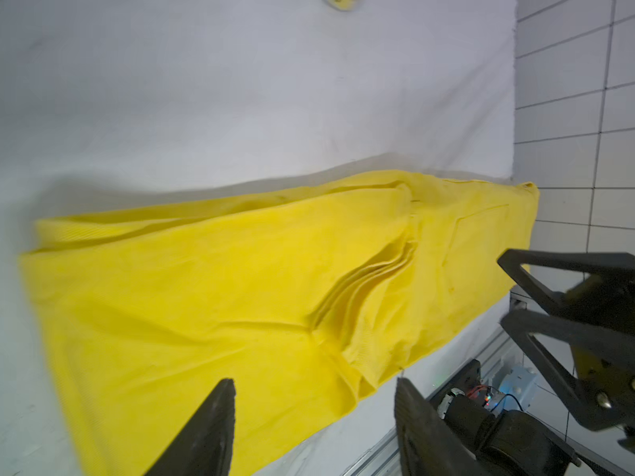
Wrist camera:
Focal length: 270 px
Give me the range from the camera to pixel <300, 356>. No need to be exact. Answer: About 27 cm from the camera.
what's the real distance the trousers seen at <224, 288> to pixel <300, 356>
No need to be exact. Answer: About 11 cm.
Distance from camera: which is greater, pixel <1, 404> or pixel <346, 18>? Answer: Pixel <346, 18> is the more distant one.
In terms of distance from the camera, by what margin does the trousers seen at <224, 288> exceed pixel <109, 208>? No need to be exact. Answer: 5 cm.
Need the closer of pixel <153, 438> and pixel <84, 303> to the camera. Answer: Pixel <84, 303> is nearer.
